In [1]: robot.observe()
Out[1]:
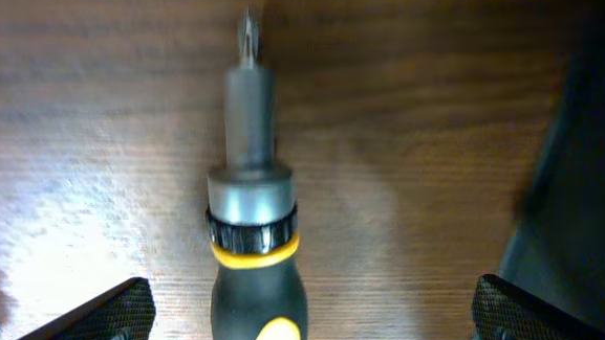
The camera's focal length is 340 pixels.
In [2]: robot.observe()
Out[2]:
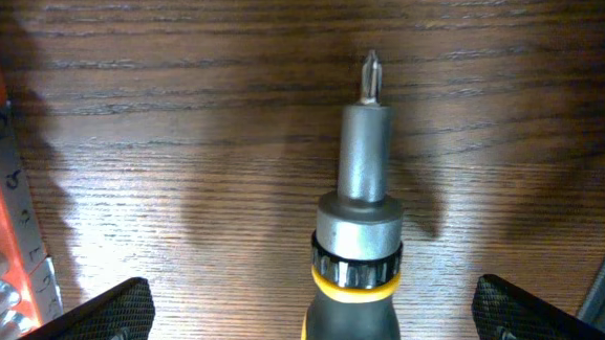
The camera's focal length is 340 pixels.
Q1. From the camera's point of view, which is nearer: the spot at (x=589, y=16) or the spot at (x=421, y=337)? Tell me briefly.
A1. The spot at (x=589, y=16), by the look of it.

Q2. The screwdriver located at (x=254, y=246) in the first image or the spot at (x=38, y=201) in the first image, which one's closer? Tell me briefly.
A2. Closer: the screwdriver located at (x=254, y=246) in the first image

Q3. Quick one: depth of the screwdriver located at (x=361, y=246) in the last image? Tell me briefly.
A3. I'd estimate 8.0 centimeters.

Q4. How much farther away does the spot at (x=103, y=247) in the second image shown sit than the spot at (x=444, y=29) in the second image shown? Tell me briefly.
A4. The gap is 3.0 centimeters.

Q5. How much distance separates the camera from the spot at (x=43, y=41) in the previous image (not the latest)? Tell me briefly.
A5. I'd estimate 8.7 centimeters.

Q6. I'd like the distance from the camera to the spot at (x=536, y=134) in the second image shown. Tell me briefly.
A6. Roughly 9.0 centimeters from the viewpoint.

